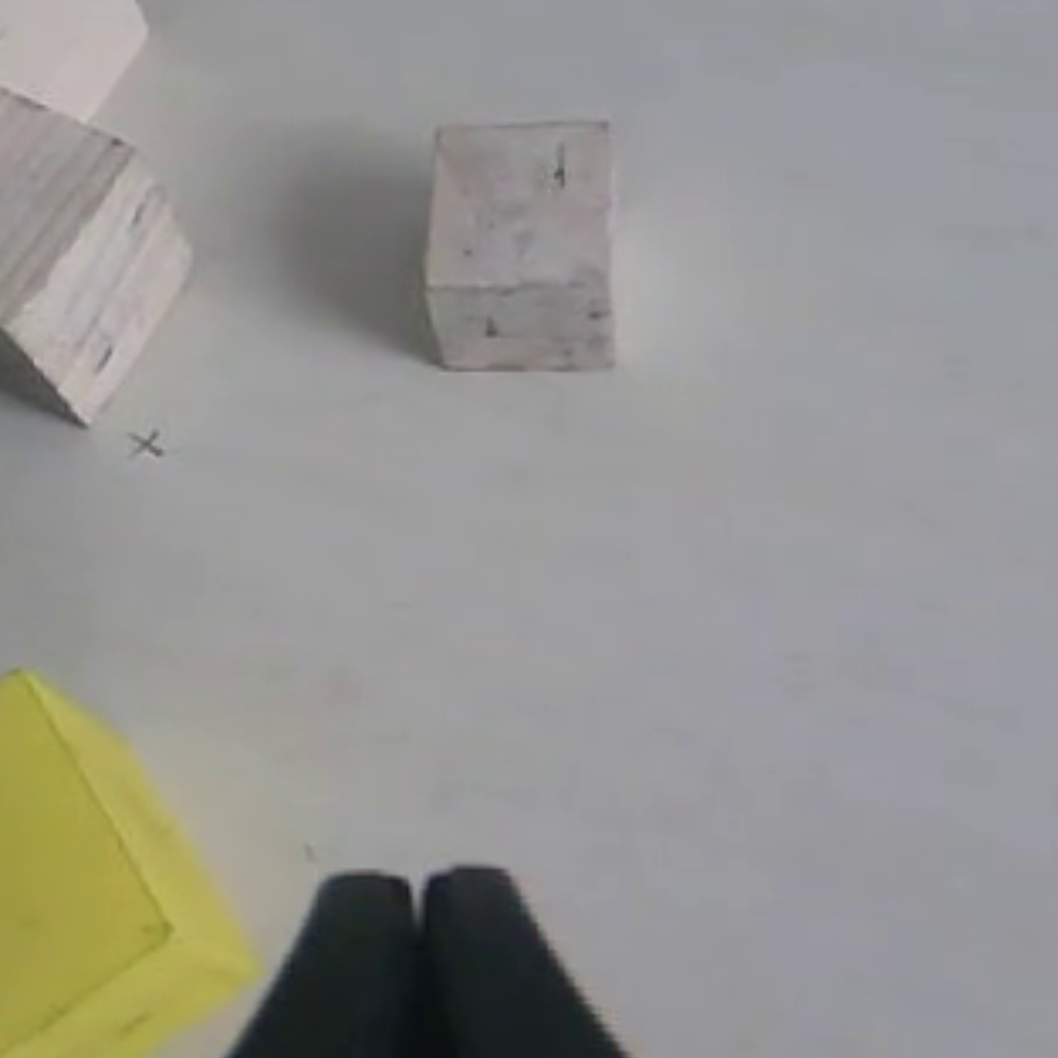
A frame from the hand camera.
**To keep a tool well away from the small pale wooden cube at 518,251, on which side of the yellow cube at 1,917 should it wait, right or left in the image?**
left

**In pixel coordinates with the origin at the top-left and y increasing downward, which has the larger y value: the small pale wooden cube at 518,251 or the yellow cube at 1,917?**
the yellow cube

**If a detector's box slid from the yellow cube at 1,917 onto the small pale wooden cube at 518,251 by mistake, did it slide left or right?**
right

